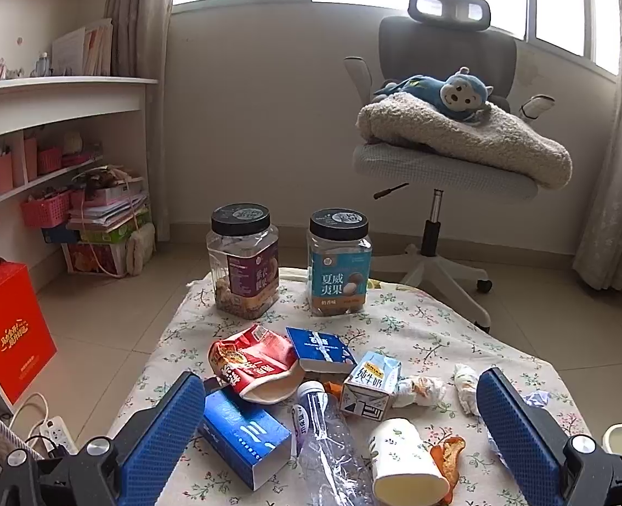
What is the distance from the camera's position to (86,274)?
120.3 centimetres

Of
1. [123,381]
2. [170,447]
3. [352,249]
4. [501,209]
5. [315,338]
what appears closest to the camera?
[170,447]

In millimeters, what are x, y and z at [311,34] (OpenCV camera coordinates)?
(-19, -873, 1145)

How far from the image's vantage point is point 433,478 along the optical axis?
230 millimetres

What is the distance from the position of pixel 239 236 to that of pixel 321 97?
38.29 inches

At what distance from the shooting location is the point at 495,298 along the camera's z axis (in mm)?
1139

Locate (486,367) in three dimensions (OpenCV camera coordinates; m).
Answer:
(0.263, 0.170, 0.439)

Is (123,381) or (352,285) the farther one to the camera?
(123,381)

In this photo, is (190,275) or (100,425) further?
(190,275)

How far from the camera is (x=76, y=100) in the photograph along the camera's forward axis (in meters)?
0.783

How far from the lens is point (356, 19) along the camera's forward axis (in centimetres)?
110.9

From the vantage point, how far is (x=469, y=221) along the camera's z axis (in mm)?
1399

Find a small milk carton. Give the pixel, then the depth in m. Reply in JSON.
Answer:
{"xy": [368, 393], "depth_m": 0.320}

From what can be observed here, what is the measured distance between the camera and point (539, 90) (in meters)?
1.122

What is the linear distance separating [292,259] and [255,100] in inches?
26.52

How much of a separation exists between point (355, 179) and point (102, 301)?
1.095 metres

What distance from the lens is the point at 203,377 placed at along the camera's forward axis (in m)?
0.416

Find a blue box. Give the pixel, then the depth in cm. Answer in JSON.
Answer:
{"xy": [244, 437], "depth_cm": 29.0}

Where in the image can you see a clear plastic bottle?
(334, 459)

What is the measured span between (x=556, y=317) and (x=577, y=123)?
3.065 feet

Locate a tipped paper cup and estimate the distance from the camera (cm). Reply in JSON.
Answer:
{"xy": [406, 467], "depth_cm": 23.6}

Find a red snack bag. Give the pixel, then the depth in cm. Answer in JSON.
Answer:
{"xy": [252, 365], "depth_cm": 37.9}
